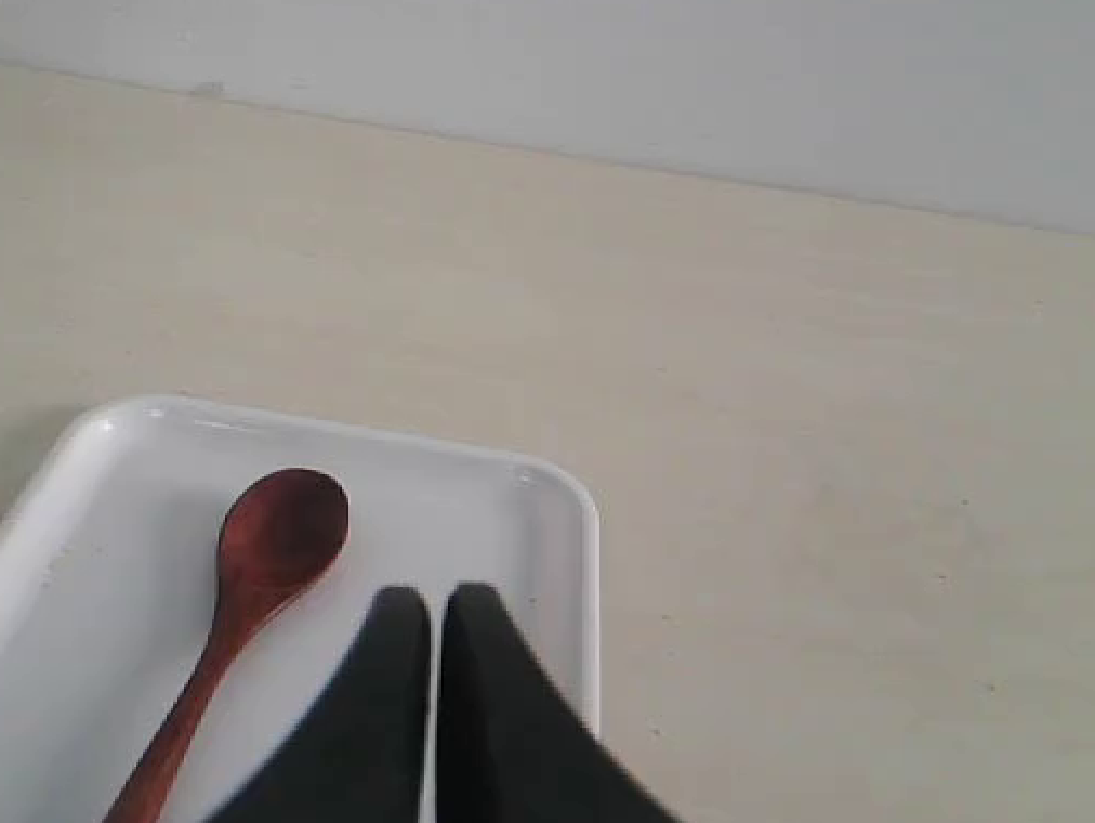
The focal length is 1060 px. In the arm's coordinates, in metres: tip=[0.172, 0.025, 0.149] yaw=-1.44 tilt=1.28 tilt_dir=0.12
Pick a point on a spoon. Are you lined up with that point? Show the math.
Spoon: pixel (228, 637)
Where the gripper would land if it went straight down: below the image
Error right in the image ≈ -0.057 m
Error up in the image ≈ 0.147 m
Image right, in the arm's axes = (cos(yaw), sin(yaw)) = (cos(-1.44), sin(-1.44)) = (0.130, -0.991)
Image up, in the arm's axes = (-sin(yaw), cos(yaw)) = (0.991, 0.130)
Move = error right * image right + error up * image up = -0.057 * (0.130, -0.991) + 0.147 * (0.991, 0.130) = (0.138, 0.076) m
Goal = tip + move = (0.172, 0.025) + (0.138, 0.076) = (0.310, 0.101) m
Distance to move = sqrt(0.138^2 + 0.076^2) = 0.158 m
Lined up (within 0.02 m)? 0.158 >= 0.02, so no
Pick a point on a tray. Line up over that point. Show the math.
Tray: pixel (24, 659)
Where the gripper would land if it went straight down: below the image
Error right in the image ≈ -0.118 m
Error up in the image ≈ 0.138 m
Image right, in the arm's axes = (cos(yaw), sin(yaw)) = (cos(-1.44), sin(-1.44)) = (0.130, -0.991)
Image up, in the arm's axes = (-sin(yaw), cos(yaw)) = (0.991, 0.130)
Move = error right * image right + error up * image up = -0.118 * (0.130, -0.991) + 0.138 * (0.991, 0.130) = (0.121, 0.135) m
Goal = tip + move = (0.172, 0.025) + (0.121, 0.135) = (0.293, 0.160) m
Distance to move = sqrt(0.121^2 + 0.135^2) = 0.181 m
Lined up before the move (within 0.02 m)? 0.181 >= 0.02, so no
